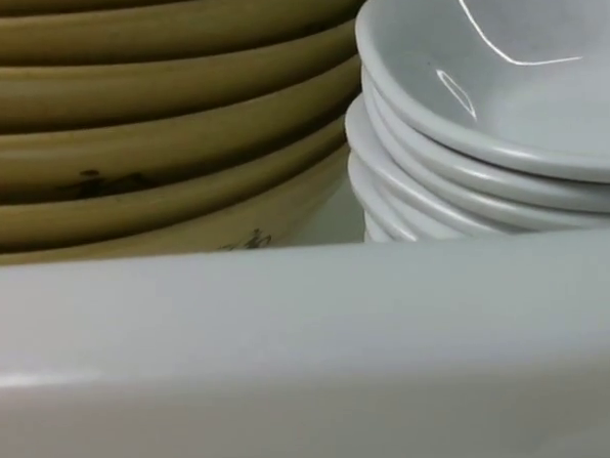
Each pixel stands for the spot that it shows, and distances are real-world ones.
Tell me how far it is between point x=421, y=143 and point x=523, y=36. 3 in
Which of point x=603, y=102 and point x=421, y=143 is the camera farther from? point x=603, y=102
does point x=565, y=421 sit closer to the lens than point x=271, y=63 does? yes
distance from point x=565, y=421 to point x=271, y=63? 7 in
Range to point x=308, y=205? 12 in
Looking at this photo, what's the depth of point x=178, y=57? 10 in
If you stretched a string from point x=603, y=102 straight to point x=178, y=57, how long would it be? 5 in
